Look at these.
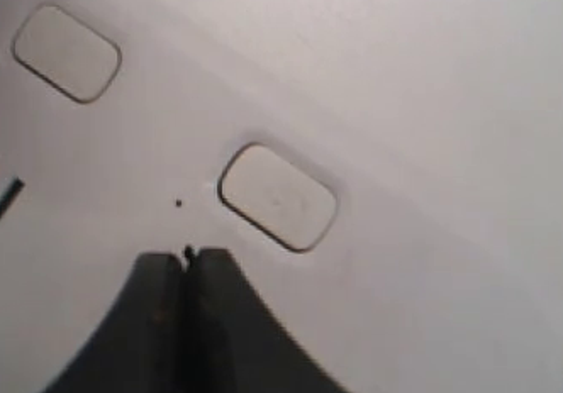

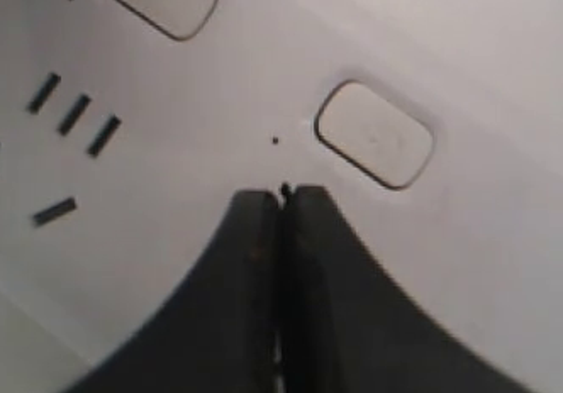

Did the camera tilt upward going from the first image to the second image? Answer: No.
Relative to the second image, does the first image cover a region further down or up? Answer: Up.
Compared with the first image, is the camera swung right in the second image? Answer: No.
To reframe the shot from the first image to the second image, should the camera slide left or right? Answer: Left.
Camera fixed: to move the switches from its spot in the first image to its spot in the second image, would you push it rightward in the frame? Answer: Yes.
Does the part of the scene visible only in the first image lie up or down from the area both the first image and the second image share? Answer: Up.
